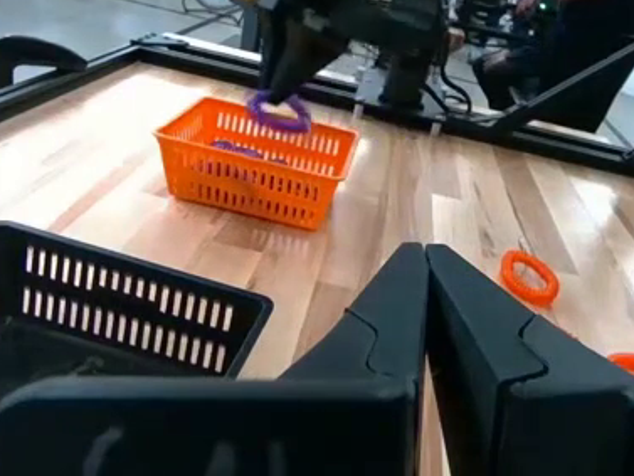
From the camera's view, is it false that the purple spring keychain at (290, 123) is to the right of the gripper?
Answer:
yes
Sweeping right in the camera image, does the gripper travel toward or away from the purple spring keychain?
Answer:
away from
